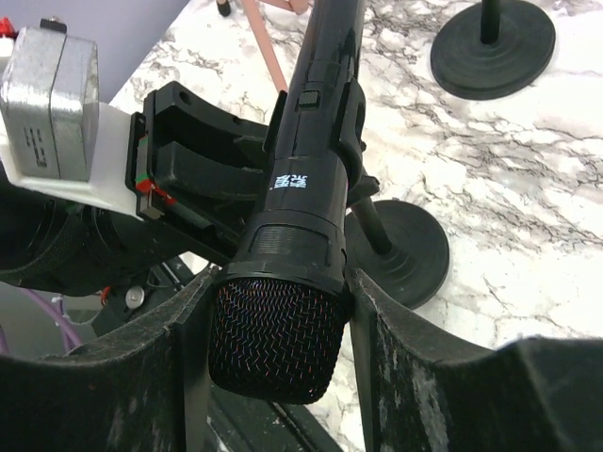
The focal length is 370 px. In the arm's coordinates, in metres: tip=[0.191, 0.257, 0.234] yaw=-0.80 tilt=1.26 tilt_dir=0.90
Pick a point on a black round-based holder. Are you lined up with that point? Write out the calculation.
Black round-based holder: at (400, 253)
Where the gripper would land if lowered vertically: (289, 277)
Offset right in the image ≈ 0.019 m
Offset up in the image ≈ 0.061 m
Image right, in the arm's axes = (cos(yaw), sin(yaw)) = (cos(-0.80), sin(-0.80)) = (0.697, -0.717)
Image up, in the arm's axes = (-sin(yaw), cos(yaw)) = (0.717, 0.697)
Move = offset right · image right + offset up · image up = 0.019 · (0.697, -0.717) + 0.061 · (0.717, 0.697) = (0.057, 0.029) m
Target = tip + move = (0.191, 0.257) + (0.057, 0.029) = (0.248, 0.286) m
Distance to move = √(0.057² + 0.029²) = 0.064 m
Lined up (within 0.02 m)? 0.064 ≥ 0.02, so no
